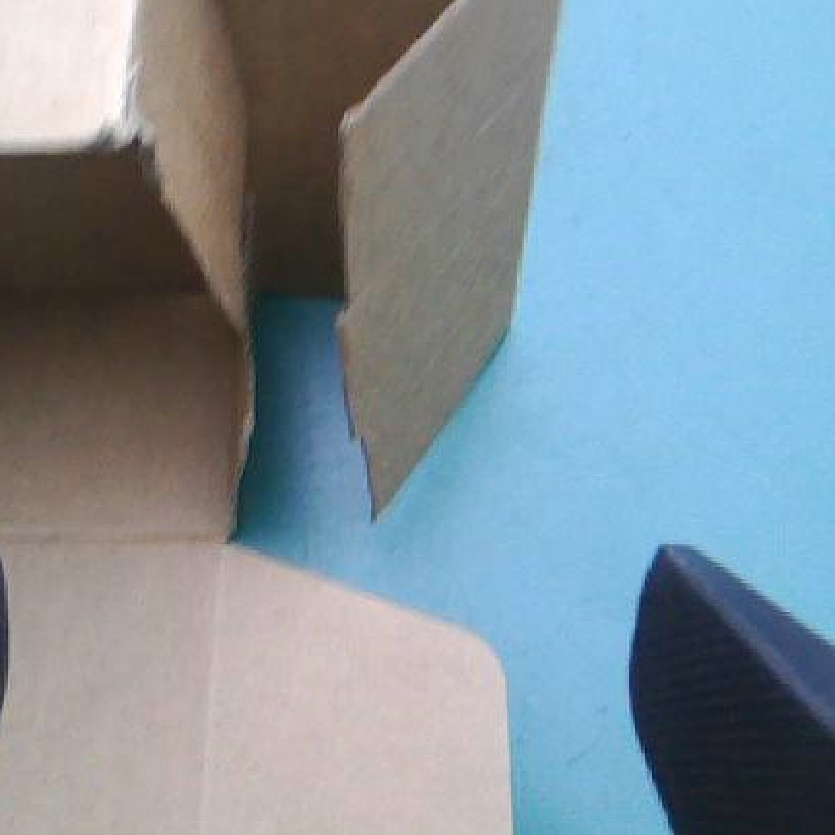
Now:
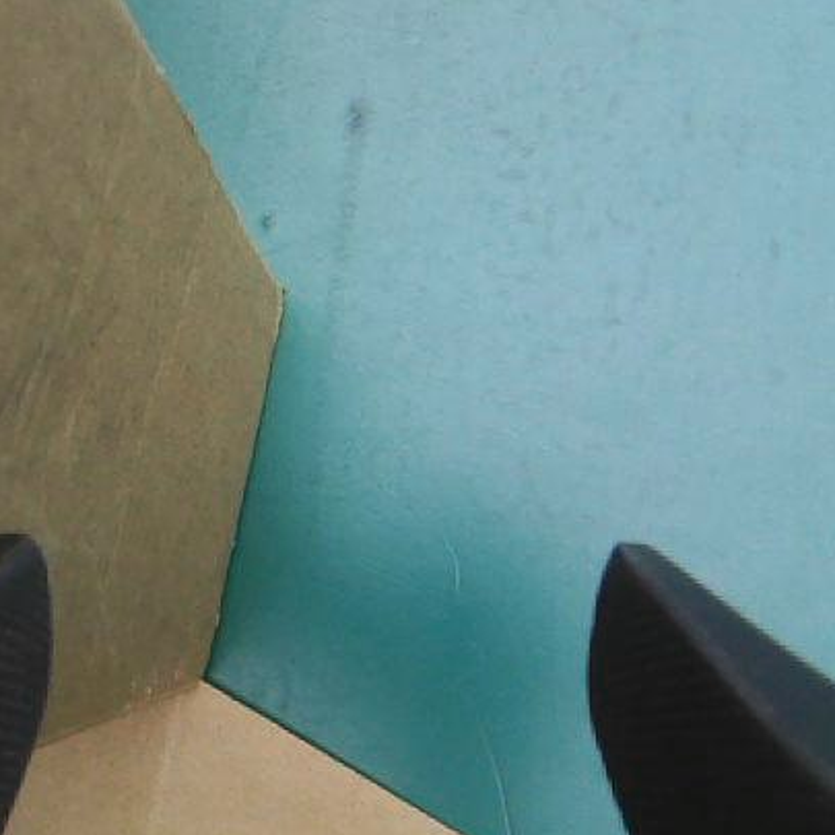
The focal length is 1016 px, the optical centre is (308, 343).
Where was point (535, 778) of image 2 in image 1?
[493, 555]
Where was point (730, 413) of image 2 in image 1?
[580, 310]
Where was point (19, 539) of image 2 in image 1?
on the gripper
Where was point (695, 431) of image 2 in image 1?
[560, 325]
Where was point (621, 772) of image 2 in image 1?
on the gripper
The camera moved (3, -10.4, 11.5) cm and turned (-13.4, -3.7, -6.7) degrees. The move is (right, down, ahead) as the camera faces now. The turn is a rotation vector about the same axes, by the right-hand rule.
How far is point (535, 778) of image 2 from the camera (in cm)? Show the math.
Match in image 1: (493, 555)
Lens distortion: small
Corrected for the turn = (493, 555) rotated by (13.4, 3.7, 6.7) degrees = (545, 340)
Shift in y = 340 - 778 = -438 px
Pixels from centre = 340 - 343 = -3 px
Depth = (focal length * move down - pixels from centre * move ahead) / shift = (1016 * (-10.4) - (-3) * 11.5) / (-438) = (-10566.4 - (-34.5)) / (-438) = -10531.9 / (-438) = 24.0 cm
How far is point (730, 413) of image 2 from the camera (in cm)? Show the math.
Match in image 1: (580, 310)
Lens distortion: small
Corrected for the turn = (580, 310) rotated by (13.4, 3.7, 6.7) degrees = (678, 101)
Shift in y = 101 - 413 = -312 px
Pixels from centre = 101 - 343 = -242 px
Depth = (focal length * move down - pixels from centre * move ahead) / shift = (1016 * (-10.4) - (-242) * 11.5) / (-312) = (-10566.4 - (-2783)) / (-312) = -7783.4 / (-312) = 24.9 cm
